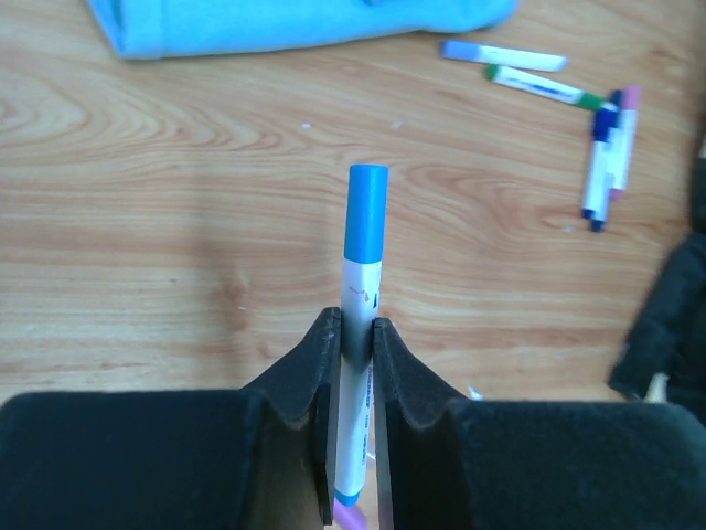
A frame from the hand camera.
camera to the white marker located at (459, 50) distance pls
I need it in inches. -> That's 12.6in.
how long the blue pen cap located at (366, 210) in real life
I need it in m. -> Around 0.030m long.
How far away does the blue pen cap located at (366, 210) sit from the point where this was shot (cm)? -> I'd estimate 13.3cm.
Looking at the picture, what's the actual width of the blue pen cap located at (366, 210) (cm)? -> About 1.2cm.
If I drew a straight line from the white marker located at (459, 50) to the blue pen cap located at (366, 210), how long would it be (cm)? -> Just about 24.6cm.
